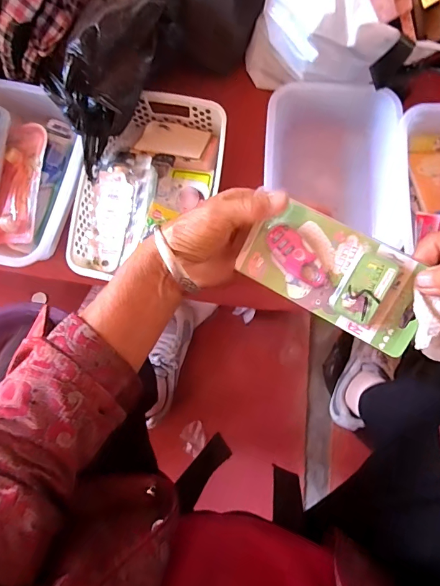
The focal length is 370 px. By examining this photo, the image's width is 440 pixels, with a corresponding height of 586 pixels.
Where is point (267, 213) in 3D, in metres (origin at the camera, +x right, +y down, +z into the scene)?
(0.033, -0.054, 0.253)

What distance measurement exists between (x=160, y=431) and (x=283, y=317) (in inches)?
12.82

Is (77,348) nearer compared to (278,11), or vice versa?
(77,348)

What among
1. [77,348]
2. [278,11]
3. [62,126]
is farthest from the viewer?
[62,126]

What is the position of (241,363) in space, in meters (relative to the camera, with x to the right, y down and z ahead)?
(0.045, 0.144, 0.755)

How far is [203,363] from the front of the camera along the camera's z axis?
29.91 inches

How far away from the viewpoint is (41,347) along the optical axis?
280mm

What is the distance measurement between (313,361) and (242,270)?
50.9cm

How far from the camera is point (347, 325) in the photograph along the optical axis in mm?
275

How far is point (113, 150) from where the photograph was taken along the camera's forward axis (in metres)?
0.61

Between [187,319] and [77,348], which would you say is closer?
[77,348]

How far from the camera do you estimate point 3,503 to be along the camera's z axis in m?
0.24

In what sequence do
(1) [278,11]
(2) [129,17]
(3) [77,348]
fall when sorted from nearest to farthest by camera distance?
1. (3) [77,348]
2. (2) [129,17]
3. (1) [278,11]

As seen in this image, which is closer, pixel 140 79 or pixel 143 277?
pixel 143 277

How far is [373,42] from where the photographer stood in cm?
48.2

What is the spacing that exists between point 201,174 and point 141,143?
10.4 centimetres

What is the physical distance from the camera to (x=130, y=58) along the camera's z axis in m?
0.53

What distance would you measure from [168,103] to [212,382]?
0.51m

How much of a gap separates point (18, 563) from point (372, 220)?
61.8 centimetres

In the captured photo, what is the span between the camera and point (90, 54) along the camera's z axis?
0.51 metres

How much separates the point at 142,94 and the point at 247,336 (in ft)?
1.53

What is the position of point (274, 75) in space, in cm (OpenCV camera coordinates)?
(10.0, -39.4, 66.8)

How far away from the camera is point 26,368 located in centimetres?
27.9
